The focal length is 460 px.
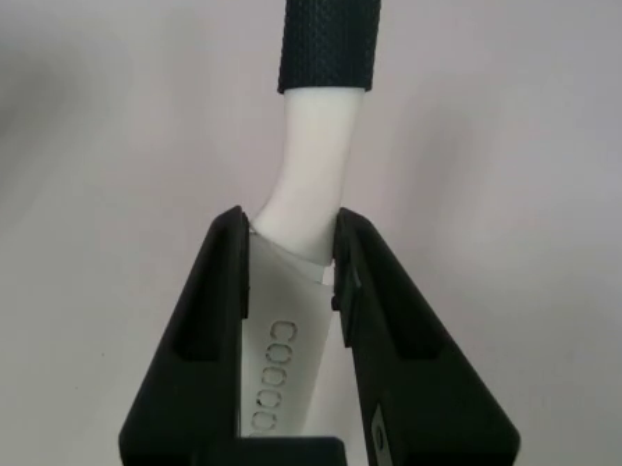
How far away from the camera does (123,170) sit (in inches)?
8.50

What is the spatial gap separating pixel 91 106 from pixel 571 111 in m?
0.229

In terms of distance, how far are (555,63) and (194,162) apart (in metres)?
0.173

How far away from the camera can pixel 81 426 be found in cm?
19.5

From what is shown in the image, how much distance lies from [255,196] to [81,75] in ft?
0.382

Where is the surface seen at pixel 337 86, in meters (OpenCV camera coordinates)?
(0.006, -0.033, 0.103)

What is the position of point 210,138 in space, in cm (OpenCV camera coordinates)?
(-4.9, -4.6, 21.8)

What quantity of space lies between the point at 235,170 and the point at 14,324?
0.130m

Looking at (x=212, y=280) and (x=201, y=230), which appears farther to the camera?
(x=201, y=230)

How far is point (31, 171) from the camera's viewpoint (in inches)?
8.56

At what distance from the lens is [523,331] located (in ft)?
0.653

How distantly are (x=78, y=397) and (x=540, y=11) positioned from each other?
28.0cm

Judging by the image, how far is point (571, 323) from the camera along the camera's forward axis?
0.200 meters

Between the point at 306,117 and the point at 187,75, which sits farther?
the point at 187,75

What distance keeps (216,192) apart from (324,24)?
12.6 centimetres

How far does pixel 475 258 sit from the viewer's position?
0.205 metres

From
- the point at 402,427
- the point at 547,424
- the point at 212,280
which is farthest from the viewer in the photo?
the point at 547,424

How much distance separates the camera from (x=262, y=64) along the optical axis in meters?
0.224

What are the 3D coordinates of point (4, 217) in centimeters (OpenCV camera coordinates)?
(-15.5, -0.8, 21.4)

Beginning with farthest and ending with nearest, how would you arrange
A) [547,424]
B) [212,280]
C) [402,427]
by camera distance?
[547,424], [212,280], [402,427]

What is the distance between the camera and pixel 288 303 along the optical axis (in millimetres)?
121

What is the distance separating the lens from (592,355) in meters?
0.197

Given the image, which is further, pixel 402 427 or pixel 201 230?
pixel 201 230
